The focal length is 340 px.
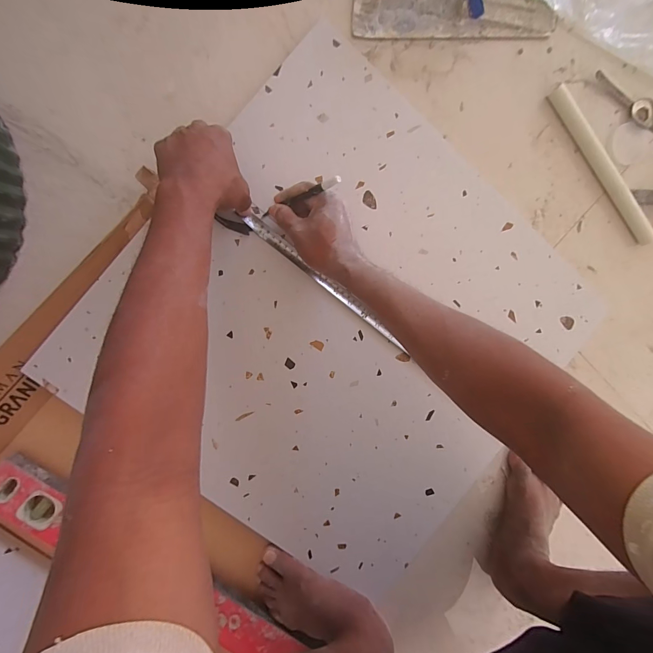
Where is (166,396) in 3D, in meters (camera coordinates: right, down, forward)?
(-0.110, 0.048, 0.232)

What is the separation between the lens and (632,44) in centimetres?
49.2

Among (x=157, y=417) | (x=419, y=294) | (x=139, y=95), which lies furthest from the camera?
(x=139, y=95)

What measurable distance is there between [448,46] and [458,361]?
45.1 cm

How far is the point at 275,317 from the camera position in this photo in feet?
1.513

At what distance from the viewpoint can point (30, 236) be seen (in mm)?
430

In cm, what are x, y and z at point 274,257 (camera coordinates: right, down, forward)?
(-6.9, -9.3, 45.2)

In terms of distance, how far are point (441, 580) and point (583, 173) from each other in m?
0.673

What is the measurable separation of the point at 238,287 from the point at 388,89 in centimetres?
33.6

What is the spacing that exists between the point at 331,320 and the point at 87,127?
0.395m

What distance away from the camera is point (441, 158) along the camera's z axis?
0.475m

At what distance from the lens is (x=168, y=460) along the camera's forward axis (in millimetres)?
219

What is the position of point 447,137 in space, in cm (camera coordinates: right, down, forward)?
(17.1, -26.7, 47.6)

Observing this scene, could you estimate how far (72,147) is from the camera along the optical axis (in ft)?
1.390

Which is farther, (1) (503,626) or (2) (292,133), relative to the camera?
(1) (503,626)

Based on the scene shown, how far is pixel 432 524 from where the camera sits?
0.520 meters

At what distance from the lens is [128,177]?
437 millimetres

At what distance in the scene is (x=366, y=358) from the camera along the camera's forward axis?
0.482 metres

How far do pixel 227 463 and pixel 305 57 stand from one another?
1.812ft

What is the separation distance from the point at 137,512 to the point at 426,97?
0.565 meters

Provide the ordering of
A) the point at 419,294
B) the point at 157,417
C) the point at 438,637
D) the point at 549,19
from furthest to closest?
the point at 438,637 > the point at 549,19 > the point at 419,294 > the point at 157,417

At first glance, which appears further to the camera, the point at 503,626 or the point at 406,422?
the point at 503,626
